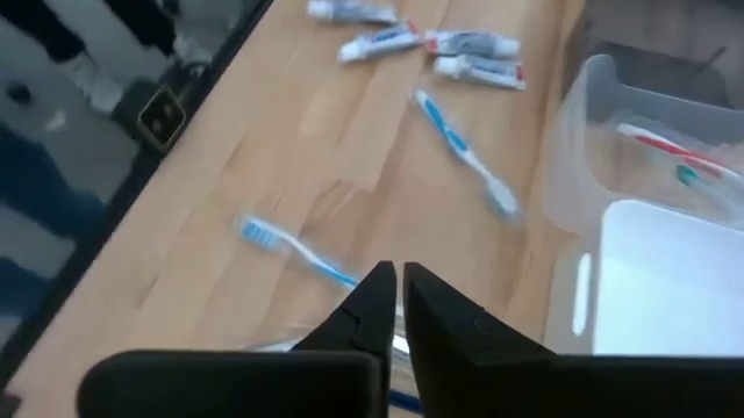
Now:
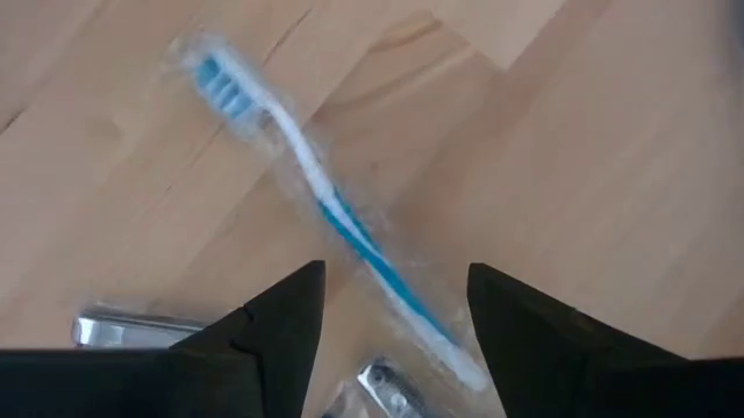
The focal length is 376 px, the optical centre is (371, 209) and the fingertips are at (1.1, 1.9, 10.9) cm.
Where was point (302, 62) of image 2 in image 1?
[289, 212]
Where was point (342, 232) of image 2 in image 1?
[331, 274]
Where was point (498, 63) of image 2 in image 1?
[368, 189]
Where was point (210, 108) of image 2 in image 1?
[255, 244]
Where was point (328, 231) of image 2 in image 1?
[323, 276]
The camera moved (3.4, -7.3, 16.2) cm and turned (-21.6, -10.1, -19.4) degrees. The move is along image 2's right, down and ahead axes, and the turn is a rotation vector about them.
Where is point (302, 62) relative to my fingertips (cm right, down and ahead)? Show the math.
In image 1: (289, 212)
Lens distortion: small
Corrected for the turn = (289, 212) rotated by (21.6, 10.1, 19.4) degrees = (381, 49)
Parallax in x = 381 − 302 = 79 px
Pixels from centre = 381 − 371 = 10 px
Depth = (focal length × move right − pixels from centre × move ahead) ÷ parallax = (376 × 3.4 − 10 × 16.2) ÷ 79 = (1278.4 − 162) ÷ 79 = 1116.4 ÷ 79 = 14.1 cm
Right of the camera = (x − centre x) × depth ÷ focal length = (302 − 371) × 14.1 ÷ 376 = -2.6 cm
Down from the camera = (y − centre y) × depth ÷ focal length = (62 − 209) × 14.1 ÷ 376 = -5.5 cm
From the fingertips = (right, down, depth) − fingertips = (-2.6, -5.5, 14.1) − (1.1, 1.9, 10.9) = (-3.7, -7.4, 3.2) cm
Would the fingertips close on that exact spot? no
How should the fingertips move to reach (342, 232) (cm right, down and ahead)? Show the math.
In image 1: (331, 274)
Lens distortion: small
Corrected for the turn = (331, 274) rotated by (21.6, 10.1, 19.4) degrees = (402, 127)
Parallax in y = 127 − 232 = -105 px
Pixels from centre = 127 − 209 = -82 px
Depth = (focal length × move down − pixels from centre × move ahead) ÷ parallax = (376 × (-7.3) − (-82) × 16.2) ÷ (-105) = (-2744.8 − (-1328.4)) ÷ (-105) = -1416.4 ÷ (-105) = 13.5 cm
Right of the camera = (x − centre x) × depth ÷ focal length = (342 − 371) × 13.5 ÷ 376 = -1.0 cm
Down from the camera = (y − centre y) × depth ÷ focal length = (232 − 209) × 13.5 ÷ 376 = 0.8 cm
From the fingertips = (right, down, depth) − fingertips = (-1.0, 0.8, 13.5) − (1.1, 1.9, 10.9) = (-2.1, -1.1, 2.6) cm
Would the fingertips close on that exact spot? no
